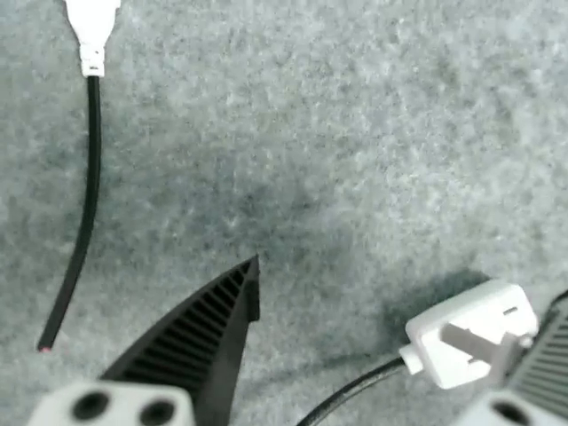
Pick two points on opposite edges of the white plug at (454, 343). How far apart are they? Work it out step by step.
Actual span ≈ 5.7 cm
Opposite edges: (408, 367), (530, 306)
Span in pixels = √((530 − 408)² + (367 − 306)²) = 136 px
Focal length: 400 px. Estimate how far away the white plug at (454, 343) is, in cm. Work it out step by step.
Distance = focal length × actual span / span in pixels = 400 × 5.7 / 136 = 16.8 cm
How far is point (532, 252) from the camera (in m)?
0.182
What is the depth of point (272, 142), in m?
0.187
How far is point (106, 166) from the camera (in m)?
0.191
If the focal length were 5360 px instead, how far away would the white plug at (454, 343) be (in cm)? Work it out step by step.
Distance = focal length × actual span / span in pixels = 5360 × 5.7 / 136 = 224.6 cm
